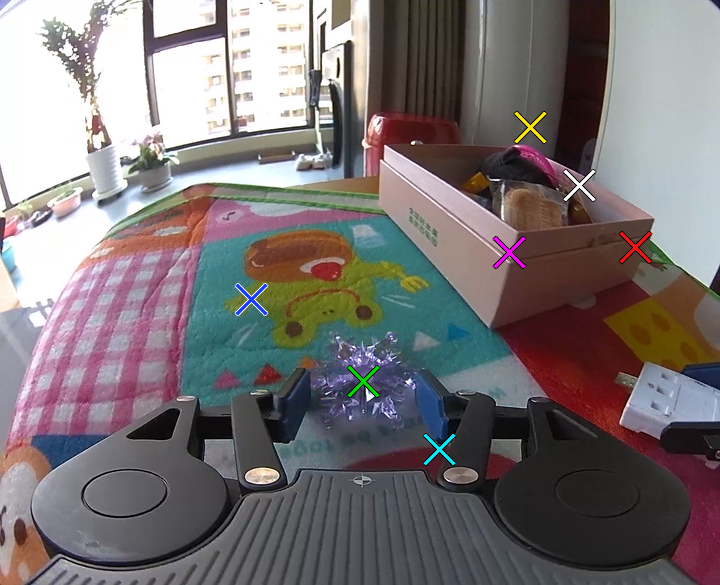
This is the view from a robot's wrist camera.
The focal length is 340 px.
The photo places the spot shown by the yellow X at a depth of 84.2 cm.
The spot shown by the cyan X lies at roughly 14.2 cm from the camera.
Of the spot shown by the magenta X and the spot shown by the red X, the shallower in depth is the spot shown by the magenta X.
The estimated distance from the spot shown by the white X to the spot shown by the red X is 10.4 cm.
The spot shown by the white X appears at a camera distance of 29.5 cm.
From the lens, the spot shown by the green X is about 16.1 cm away.
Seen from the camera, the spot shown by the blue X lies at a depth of 22.6 cm.
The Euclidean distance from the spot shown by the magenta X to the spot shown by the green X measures 10.5 cm.
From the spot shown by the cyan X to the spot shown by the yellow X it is 103.0 cm.
